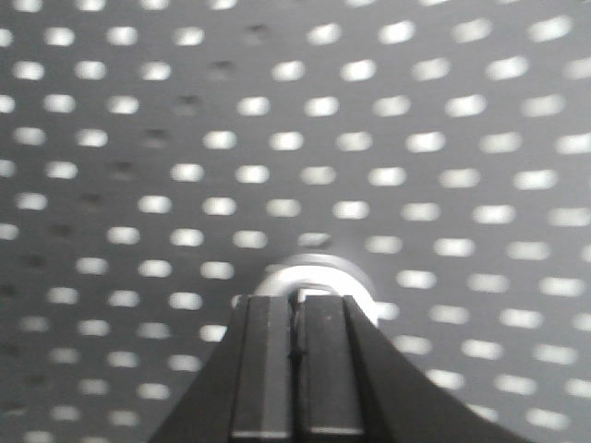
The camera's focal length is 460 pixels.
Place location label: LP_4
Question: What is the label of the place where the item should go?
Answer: LP_4

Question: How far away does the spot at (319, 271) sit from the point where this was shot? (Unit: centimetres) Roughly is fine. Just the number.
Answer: 13

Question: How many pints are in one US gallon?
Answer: There are 8 US pints in one US gallon.

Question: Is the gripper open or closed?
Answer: The gripper's dark fingers look closed or nearly closed, with only a thin gap between them.

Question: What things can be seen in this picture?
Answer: There is a dark grey panel full of holes, a round white object, and the dark fingers of a gripper.

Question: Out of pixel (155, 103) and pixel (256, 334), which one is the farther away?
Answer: pixel (155, 103)

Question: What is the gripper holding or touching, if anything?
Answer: The fingertips overlap a round white object in the view, but it isn't clear whether they are touching or holding it.

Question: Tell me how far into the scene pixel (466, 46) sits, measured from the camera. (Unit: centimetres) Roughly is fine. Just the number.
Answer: 14

